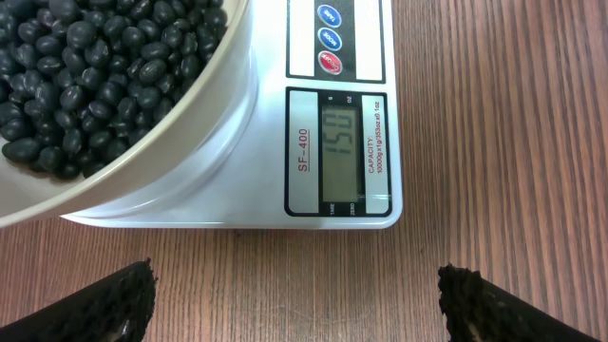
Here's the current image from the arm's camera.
In your own frame, how far and which ways do you need to move to touch the grey display at (338, 142)? Measure in cm. 1.8 centimeters to the right, 1.5 centimeters up and 8.1 centimeters forward, relative to the hand.
